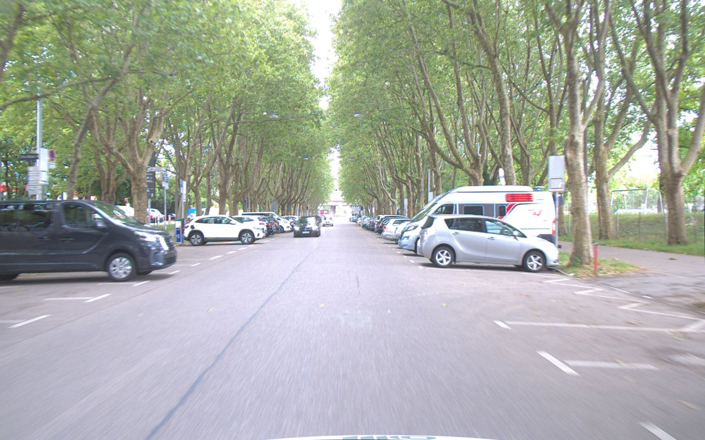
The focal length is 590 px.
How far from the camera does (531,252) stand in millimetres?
18114

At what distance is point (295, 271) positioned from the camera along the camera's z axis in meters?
16.2

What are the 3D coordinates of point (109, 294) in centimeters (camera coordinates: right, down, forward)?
(-498, 150, 1188)

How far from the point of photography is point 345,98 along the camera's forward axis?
48316 millimetres

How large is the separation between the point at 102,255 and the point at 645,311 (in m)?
11.8

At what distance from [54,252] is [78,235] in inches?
26.7

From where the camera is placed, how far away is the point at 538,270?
18.1 meters

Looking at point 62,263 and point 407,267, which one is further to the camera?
point 407,267

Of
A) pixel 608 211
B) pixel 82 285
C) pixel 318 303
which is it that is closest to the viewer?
pixel 318 303

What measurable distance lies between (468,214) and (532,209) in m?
5.52

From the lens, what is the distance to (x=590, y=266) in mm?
17894

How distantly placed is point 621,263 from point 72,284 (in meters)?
15.6

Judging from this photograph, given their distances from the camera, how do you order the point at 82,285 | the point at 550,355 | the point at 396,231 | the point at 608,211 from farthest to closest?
the point at 608,211 → the point at 396,231 → the point at 82,285 → the point at 550,355

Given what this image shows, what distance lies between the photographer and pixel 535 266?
18092 millimetres

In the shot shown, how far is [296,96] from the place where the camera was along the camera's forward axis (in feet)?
155

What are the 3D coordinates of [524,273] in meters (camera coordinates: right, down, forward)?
(4.84, 1.59, 17.29)

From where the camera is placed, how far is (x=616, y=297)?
12652mm

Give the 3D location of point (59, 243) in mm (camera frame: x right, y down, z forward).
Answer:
(-7085, 607, 14052)

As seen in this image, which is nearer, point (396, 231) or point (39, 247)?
point (39, 247)

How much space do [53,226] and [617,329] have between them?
1225 cm

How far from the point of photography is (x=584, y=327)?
28.9 feet

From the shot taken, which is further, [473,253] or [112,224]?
[473,253]

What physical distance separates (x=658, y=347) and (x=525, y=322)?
1948 mm
